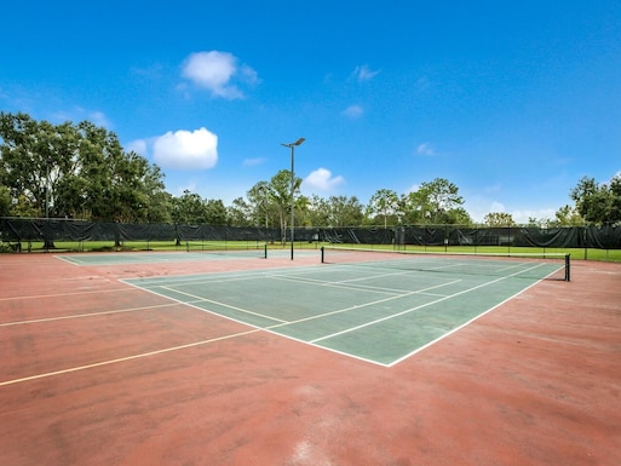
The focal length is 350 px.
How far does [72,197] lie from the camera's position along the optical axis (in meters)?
33.5

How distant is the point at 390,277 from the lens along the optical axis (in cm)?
1372

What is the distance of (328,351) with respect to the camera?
5.10 meters

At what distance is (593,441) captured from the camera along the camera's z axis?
9.46ft

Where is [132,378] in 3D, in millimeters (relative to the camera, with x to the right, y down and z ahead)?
(-2116, 1736, 4204)

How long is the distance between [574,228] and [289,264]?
24.7 m

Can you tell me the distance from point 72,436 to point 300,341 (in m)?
3.19

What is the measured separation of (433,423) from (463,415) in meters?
0.35

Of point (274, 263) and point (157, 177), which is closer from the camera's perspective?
point (274, 263)

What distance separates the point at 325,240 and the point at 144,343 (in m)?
42.1

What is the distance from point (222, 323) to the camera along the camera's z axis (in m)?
6.74

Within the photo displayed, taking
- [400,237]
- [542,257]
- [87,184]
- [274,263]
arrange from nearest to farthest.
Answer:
[274,263], [542,257], [87,184], [400,237]

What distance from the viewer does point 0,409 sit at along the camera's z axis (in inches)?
137

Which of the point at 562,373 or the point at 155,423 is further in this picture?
the point at 562,373

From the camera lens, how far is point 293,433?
9.86 ft

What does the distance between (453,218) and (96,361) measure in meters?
74.2

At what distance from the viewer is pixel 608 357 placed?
4.92 m

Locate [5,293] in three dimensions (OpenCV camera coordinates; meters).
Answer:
(-8.53, 1.71, 9.97)

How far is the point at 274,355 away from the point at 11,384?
3057 millimetres

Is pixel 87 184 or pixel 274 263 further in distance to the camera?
pixel 87 184

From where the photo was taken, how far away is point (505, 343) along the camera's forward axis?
18.2 feet

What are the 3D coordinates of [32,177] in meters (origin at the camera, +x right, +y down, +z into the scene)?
(-26.85, -5.32, 34.59)

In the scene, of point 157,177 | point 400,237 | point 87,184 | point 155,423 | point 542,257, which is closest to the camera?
point 155,423
